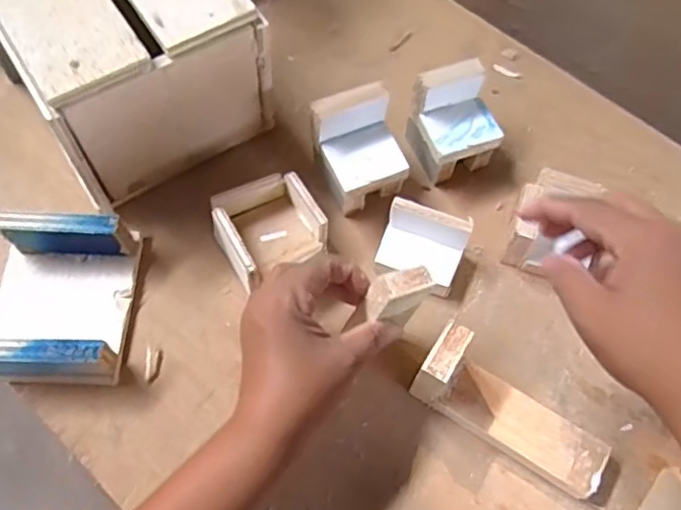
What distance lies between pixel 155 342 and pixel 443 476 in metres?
0.23

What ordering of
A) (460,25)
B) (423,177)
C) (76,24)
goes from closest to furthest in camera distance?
1. (76,24)
2. (423,177)
3. (460,25)

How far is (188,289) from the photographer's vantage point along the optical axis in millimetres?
486

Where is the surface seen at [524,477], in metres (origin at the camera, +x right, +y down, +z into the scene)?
(0.127, 0.154, 0.432)

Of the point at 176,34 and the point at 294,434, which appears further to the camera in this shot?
the point at 176,34

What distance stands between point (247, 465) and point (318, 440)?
3.45 inches

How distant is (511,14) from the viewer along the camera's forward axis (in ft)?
2.56

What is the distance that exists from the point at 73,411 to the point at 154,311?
0.290 feet

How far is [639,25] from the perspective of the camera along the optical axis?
2.269ft

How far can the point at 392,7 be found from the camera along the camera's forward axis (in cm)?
61.4

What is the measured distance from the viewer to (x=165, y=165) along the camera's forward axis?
1.675 ft

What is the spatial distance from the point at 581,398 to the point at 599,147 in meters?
0.23

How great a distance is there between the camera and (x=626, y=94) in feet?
2.40

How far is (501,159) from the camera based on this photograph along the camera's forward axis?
0.55 m

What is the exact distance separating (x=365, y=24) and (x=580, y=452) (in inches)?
16.80

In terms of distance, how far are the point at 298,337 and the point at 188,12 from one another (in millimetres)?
231

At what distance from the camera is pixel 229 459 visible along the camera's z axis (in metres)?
0.35

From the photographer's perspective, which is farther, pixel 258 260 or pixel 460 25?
pixel 460 25

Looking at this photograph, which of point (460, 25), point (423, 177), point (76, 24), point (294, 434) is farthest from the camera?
point (460, 25)

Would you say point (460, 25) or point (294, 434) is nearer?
point (294, 434)

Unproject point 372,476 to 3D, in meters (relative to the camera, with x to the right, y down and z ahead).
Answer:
(0.022, 0.152, 0.428)

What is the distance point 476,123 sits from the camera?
1.660 feet

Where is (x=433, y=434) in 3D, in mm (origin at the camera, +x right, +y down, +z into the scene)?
(66, 127, 443)
